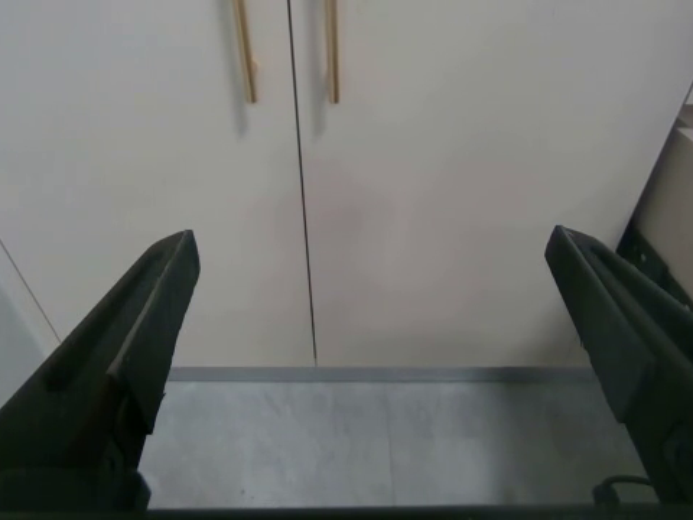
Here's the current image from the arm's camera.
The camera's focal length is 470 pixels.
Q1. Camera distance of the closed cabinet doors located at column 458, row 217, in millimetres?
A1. 574

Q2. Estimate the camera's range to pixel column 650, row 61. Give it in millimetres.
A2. 465

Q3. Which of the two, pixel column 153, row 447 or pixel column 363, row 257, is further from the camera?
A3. pixel column 153, row 447

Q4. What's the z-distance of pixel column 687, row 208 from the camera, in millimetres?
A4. 515

